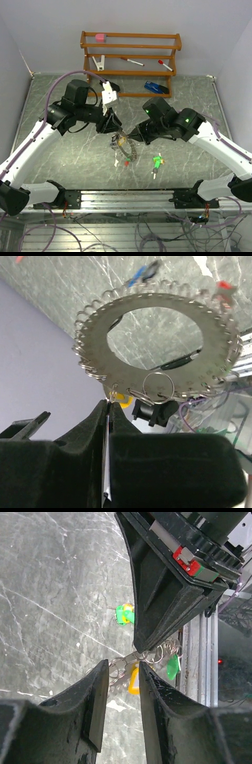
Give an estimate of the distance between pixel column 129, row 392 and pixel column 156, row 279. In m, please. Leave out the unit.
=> 0.267
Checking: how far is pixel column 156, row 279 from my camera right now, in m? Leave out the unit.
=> 0.352
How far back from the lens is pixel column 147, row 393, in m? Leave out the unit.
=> 0.165
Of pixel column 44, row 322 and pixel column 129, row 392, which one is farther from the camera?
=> pixel column 44, row 322
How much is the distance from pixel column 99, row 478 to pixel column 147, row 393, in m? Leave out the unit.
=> 0.103
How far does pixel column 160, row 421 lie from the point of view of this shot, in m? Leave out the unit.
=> 0.470
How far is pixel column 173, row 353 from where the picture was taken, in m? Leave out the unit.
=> 0.489
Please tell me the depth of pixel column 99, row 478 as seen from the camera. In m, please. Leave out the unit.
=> 0.068
